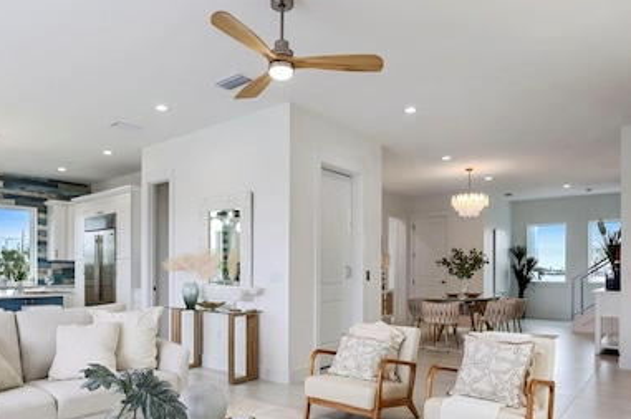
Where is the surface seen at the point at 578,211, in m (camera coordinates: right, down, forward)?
(6.21, 0.09, 11.97)

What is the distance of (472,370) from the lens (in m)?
3.37

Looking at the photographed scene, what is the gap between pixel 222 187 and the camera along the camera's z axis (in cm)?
598

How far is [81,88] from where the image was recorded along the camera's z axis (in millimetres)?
4809

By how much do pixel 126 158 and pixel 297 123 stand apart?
369 centimetres

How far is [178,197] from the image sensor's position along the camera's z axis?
6.56m

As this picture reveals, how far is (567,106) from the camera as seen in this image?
5622 millimetres

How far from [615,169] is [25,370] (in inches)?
373

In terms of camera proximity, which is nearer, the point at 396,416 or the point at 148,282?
the point at 396,416

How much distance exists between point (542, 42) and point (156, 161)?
5043 millimetres

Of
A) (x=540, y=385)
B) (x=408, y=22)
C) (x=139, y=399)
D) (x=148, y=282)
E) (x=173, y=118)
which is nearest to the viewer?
(x=139, y=399)

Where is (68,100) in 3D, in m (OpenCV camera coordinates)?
(-2.65, -1.16, 5.12)

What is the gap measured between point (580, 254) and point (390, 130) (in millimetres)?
7861

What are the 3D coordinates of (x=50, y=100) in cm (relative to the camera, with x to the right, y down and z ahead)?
(-284, -116, 510)

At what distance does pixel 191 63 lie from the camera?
4292mm

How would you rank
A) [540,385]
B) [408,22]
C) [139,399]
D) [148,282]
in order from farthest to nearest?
[148,282] > [408,22] > [540,385] > [139,399]

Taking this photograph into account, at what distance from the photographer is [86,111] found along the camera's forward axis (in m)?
5.51

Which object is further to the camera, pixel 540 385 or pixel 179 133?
pixel 179 133

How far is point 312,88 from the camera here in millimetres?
4976

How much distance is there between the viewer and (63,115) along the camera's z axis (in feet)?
18.4

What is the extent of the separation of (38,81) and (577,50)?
15.7 ft

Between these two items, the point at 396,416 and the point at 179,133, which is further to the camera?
the point at 179,133

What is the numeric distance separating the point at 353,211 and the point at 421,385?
7.65 feet
